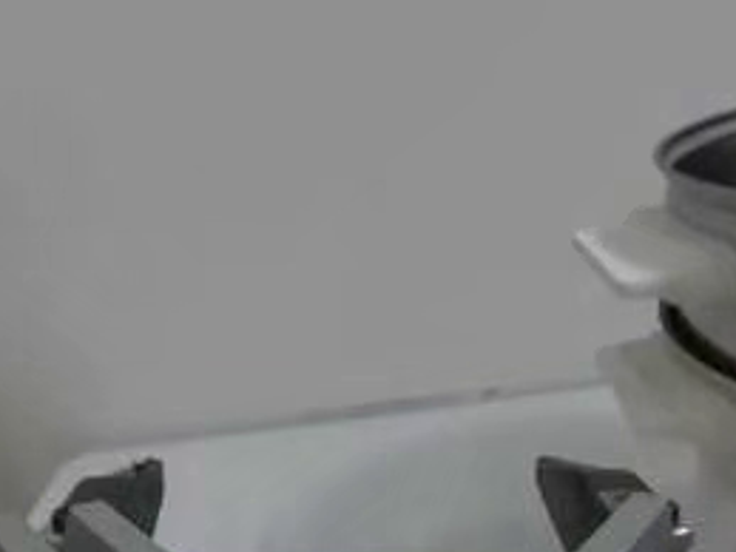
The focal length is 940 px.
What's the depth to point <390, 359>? 73.1 centimeters.
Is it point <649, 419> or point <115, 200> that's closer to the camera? Point <649, 419>.
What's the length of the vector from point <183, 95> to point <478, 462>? 33.3 centimeters.
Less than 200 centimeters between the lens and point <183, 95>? Yes.
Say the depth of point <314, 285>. 71.5 centimeters.
